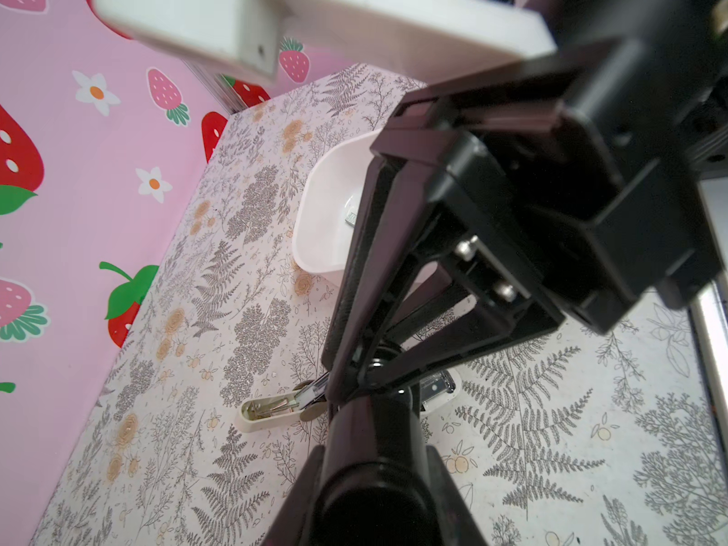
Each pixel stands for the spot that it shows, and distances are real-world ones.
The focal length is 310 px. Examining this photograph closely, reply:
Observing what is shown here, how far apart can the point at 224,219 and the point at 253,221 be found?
79 millimetres

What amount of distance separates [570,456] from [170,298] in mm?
561

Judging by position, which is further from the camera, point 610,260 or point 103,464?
point 103,464

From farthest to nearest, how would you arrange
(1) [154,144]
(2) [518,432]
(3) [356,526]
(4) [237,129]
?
(4) [237,129]
(1) [154,144]
(2) [518,432]
(3) [356,526]

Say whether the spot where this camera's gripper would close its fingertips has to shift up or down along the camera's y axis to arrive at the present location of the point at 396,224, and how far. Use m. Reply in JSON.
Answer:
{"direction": "up", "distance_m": 0.066}

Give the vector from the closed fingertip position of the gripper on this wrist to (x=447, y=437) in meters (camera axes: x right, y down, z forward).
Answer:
(0.065, 0.070, 0.149)

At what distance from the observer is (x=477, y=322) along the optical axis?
0.342 ft

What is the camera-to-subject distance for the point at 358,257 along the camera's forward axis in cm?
11.2

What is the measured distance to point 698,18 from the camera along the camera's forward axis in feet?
0.225

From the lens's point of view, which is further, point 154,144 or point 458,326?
point 154,144

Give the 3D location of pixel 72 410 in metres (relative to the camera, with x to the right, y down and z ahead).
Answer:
(-0.453, 0.201, 0.486)

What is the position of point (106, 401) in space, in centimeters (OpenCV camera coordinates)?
(-38.9, 18.2, 47.1)

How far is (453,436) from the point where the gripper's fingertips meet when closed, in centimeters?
17.6

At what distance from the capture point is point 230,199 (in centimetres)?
56.7

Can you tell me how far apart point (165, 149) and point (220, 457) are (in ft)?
1.871

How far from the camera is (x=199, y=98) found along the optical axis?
71.2 centimetres

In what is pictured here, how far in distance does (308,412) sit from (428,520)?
0.248m

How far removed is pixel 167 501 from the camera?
1.111 feet

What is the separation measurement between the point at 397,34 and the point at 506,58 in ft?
0.082

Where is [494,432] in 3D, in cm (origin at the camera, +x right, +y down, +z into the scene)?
(10.1, 11.5, 22.7)

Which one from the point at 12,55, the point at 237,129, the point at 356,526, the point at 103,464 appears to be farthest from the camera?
the point at 237,129

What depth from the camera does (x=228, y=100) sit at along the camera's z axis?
2.482 ft

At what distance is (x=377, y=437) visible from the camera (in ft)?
0.234

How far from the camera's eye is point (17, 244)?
45.6 centimetres

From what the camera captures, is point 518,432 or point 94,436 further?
point 94,436

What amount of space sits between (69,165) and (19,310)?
8.63 inches

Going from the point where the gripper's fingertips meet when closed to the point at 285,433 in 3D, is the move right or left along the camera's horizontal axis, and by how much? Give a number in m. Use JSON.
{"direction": "left", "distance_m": 0.082}
